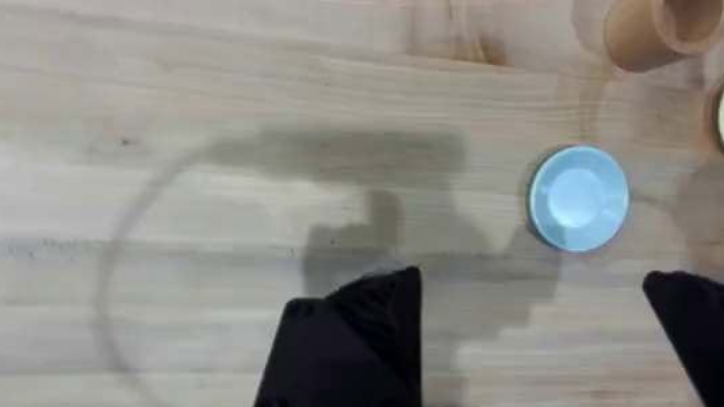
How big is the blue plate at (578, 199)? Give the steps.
Real size ≈ 7.9 cm
Edge pixels: (577, 146), (577, 252)
Apparent size = 252 - 146 = 106 px
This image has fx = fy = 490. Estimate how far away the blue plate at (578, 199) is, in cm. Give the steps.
Distance from the camera = focal length × real size / apparent size = 490 × 7.9 / 106 = 36.5 cm
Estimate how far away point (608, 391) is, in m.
0.409
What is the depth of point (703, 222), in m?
0.404
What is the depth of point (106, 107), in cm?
31.1
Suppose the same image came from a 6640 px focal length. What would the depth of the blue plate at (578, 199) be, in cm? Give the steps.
Distance from the camera = focal length × real size / apparent size = 6640 × 7.9 / 106 = 494.9 cm
